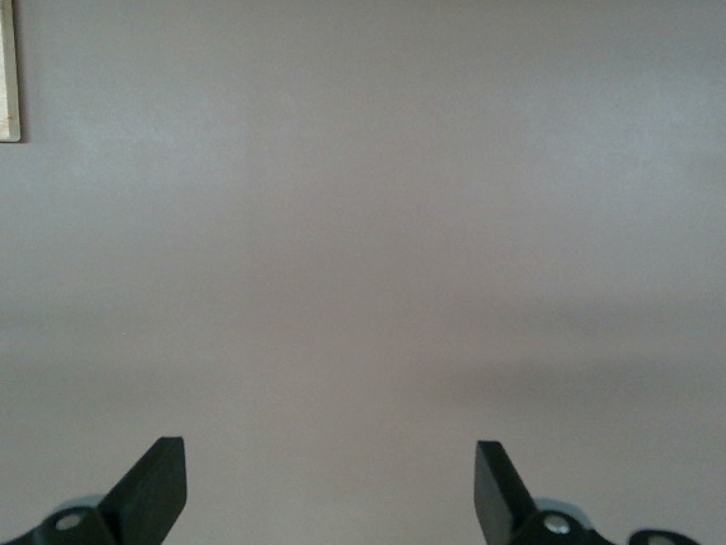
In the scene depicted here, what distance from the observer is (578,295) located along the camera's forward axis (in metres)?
0.540

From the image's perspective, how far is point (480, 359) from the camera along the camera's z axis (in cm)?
55.0

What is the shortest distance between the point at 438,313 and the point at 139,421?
1.178 ft

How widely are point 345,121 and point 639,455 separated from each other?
0.505m

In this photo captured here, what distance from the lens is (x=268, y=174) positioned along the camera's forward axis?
521 millimetres

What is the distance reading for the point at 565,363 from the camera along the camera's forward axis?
55.0 centimetres

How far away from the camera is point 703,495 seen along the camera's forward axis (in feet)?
1.880

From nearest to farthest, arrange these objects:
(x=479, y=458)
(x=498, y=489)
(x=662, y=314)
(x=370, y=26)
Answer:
(x=498, y=489) < (x=479, y=458) < (x=370, y=26) < (x=662, y=314)

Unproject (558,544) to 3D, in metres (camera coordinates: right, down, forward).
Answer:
(0.039, 0.054, 0.097)

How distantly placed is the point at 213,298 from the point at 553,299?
1.220 feet

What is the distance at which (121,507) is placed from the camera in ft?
0.373

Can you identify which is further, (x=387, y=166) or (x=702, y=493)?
(x=702, y=493)

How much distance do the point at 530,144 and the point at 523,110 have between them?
0.036 meters

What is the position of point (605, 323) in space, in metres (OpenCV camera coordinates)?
(0.270, 0.057, 0.544)

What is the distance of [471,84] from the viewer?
1.667ft

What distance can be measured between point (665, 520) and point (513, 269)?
0.358 meters

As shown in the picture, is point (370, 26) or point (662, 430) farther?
point (662, 430)

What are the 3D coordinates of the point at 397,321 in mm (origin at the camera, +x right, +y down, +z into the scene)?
(38, 53, 544)

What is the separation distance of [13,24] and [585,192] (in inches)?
24.24

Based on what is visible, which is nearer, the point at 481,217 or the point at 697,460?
the point at 481,217

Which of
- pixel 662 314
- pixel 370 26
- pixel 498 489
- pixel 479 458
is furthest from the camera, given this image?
pixel 662 314

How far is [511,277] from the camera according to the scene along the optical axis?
0.537m

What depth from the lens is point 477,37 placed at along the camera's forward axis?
1.646ft
